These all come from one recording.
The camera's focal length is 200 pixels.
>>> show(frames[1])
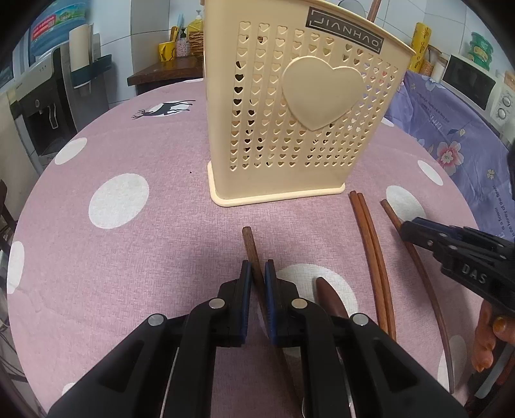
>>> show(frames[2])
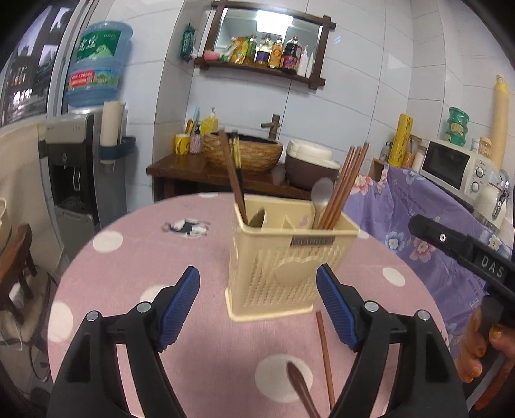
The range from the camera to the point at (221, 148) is 30.0 inches.
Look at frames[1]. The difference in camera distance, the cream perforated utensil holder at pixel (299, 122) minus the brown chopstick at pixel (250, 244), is -1.2 inches.
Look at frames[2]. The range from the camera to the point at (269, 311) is 9.8 inches.
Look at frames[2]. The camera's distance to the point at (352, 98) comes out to 39.4 inches.
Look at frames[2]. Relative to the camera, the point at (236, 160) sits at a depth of 8.0 inches.
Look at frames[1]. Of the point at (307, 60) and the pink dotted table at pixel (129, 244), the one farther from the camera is the pink dotted table at pixel (129, 244).
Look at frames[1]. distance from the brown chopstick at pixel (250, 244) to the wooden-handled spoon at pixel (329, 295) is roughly 2.6 inches
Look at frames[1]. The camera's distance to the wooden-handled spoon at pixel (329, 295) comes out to 4.5 inches.
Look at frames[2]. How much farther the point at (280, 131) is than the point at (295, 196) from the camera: 12.3 inches.
